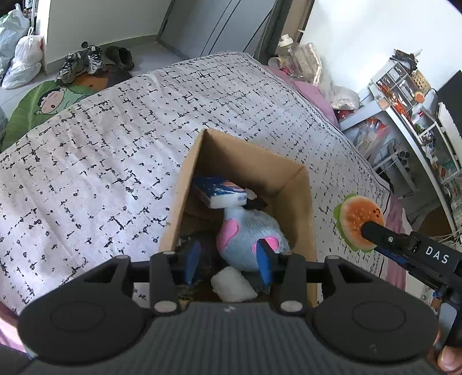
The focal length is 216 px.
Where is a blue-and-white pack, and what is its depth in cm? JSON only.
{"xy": [219, 193], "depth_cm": 25.3}
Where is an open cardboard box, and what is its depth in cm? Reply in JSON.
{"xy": [289, 176], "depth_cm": 30.1}
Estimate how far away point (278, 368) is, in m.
0.04
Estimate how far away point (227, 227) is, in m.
0.24
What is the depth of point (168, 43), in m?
1.29
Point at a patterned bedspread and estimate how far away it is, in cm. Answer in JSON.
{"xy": [101, 149], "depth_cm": 27.3}
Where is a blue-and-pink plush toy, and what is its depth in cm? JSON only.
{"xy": [251, 231], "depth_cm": 22.4}
